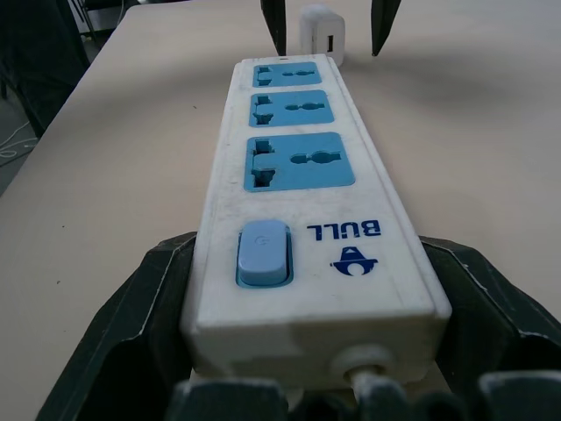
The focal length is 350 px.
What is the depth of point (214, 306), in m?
0.067
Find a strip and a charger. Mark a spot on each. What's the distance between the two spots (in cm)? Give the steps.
Strip: at (302, 184), depth ≈ 9.7 cm
Charger: at (323, 32), depth ≈ 23.3 cm
Offset across the image ≈ 11.6 cm
Depth offset = 23.3 - 9.7 = 13.6 cm
Distance = √(offset across the image² + depth offset²) = √(11.6² + 13.6²) = 17.9 cm
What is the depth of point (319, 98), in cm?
14.3
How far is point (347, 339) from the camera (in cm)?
6.7
